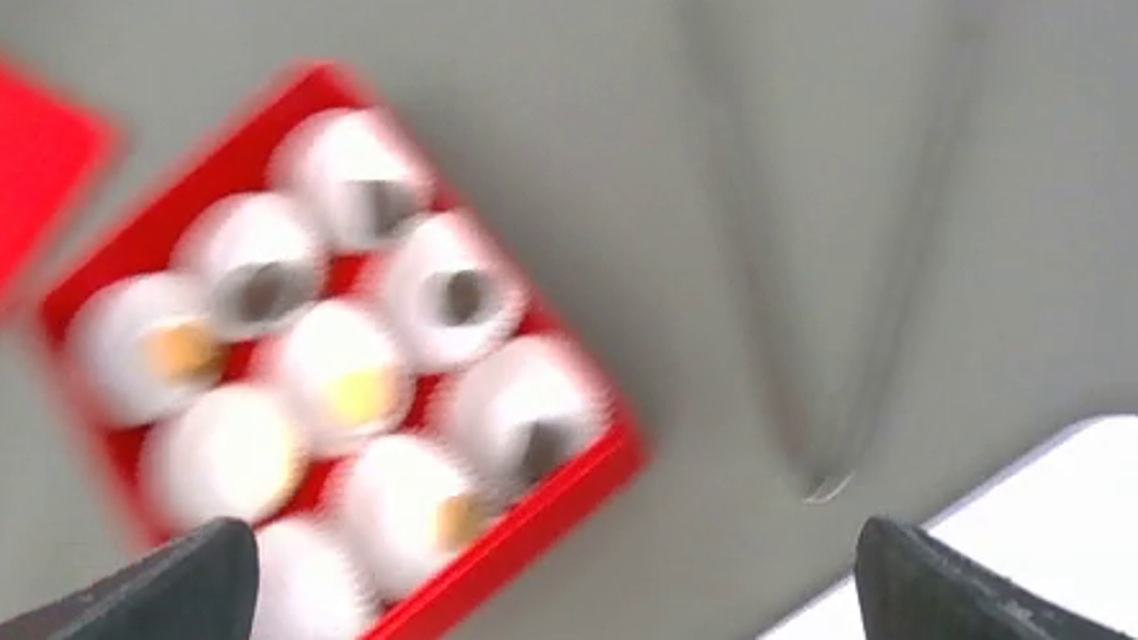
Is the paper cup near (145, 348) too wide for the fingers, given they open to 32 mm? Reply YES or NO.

YES

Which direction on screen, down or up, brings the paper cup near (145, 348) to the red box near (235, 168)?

up

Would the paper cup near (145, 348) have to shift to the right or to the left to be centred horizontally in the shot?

right

